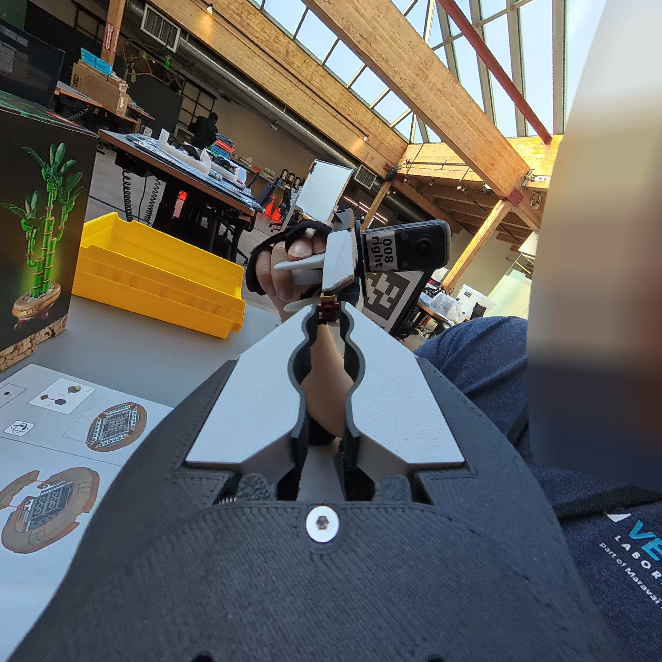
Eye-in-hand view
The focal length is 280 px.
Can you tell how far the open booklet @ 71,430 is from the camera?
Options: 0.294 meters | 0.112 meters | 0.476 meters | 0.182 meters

0.294 meters

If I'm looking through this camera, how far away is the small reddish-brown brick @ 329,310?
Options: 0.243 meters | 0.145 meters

0.145 meters

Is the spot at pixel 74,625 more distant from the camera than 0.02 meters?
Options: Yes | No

Yes

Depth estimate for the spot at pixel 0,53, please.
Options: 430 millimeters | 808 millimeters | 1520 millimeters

1520 millimeters

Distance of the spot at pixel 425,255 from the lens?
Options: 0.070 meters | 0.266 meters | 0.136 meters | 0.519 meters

0.266 meters

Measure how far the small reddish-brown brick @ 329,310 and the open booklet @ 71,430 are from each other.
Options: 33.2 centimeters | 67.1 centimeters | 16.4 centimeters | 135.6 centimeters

33.2 centimeters

